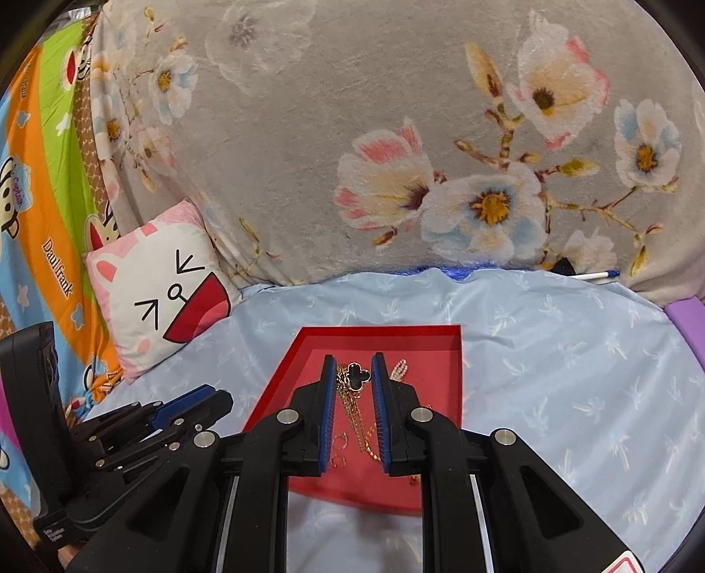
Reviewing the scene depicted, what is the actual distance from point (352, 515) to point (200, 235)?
0.655m

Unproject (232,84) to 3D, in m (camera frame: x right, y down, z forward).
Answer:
(-0.200, -0.339, 0.331)

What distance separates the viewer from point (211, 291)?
22.18 inches

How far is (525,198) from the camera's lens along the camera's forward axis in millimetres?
347

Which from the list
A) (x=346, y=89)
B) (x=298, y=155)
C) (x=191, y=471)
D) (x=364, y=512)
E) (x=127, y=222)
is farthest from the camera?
(x=127, y=222)

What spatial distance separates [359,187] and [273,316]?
296mm

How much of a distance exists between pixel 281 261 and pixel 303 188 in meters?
0.196

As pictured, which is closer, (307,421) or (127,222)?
(307,421)

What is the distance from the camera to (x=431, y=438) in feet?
0.207

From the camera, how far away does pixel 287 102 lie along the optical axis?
346mm

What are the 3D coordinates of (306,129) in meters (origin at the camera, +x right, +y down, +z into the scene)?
(-0.073, -0.246, 0.375)

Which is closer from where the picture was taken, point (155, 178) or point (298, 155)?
point (298, 155)

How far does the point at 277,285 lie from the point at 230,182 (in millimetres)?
276

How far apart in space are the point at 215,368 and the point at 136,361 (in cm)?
23.5

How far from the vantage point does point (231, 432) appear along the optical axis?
1.064ft

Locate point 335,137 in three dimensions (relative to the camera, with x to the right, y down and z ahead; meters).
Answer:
(-0.026, -0.228, 0.374)

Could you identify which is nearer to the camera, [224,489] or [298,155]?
[224,489]

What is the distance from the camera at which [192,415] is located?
0.137 metres

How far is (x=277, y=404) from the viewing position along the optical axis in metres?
0.337

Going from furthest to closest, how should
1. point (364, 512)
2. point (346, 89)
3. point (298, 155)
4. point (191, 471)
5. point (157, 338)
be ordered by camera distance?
1. point (157, 338)
2. point (298, 155)
3. point (346, 89)
4. point (364, 512)
5. point (191, 471)

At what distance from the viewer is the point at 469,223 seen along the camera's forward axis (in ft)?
1.361

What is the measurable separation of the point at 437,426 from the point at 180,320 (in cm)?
60.0

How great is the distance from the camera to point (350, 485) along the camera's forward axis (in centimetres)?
23.8
